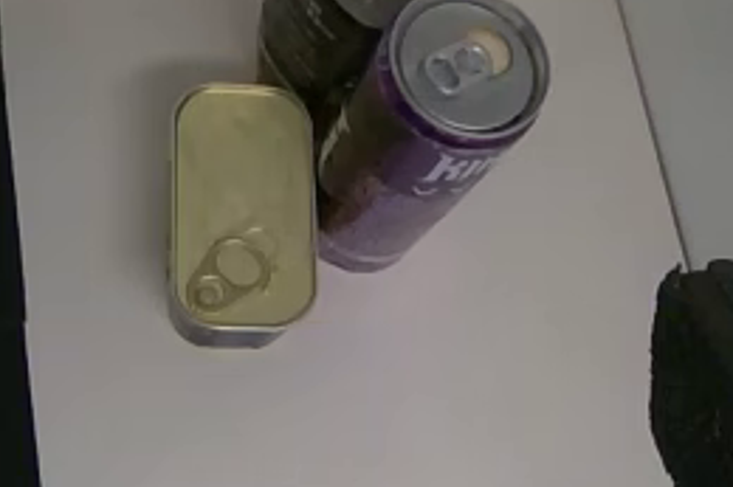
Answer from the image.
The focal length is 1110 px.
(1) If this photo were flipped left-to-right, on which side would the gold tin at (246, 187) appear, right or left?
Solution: right
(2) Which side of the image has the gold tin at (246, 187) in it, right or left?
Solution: left
